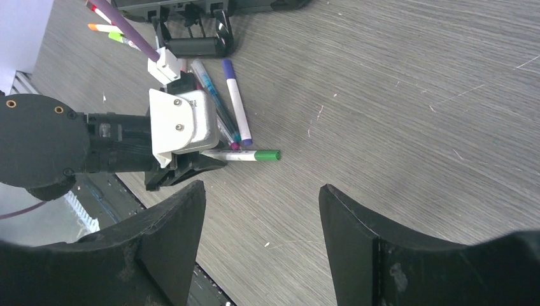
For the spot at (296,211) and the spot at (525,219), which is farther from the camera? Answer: The spot at (296,211).
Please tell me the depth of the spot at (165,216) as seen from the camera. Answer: 9.5 cm.
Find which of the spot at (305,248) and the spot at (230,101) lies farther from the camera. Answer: The spot at (230,101).
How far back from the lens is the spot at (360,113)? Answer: 29.1 cm.
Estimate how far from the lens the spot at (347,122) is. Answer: 29.7 cm.
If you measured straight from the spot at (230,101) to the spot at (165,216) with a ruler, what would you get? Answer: 29.7 cm.
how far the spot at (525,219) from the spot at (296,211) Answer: 20.3 cm.
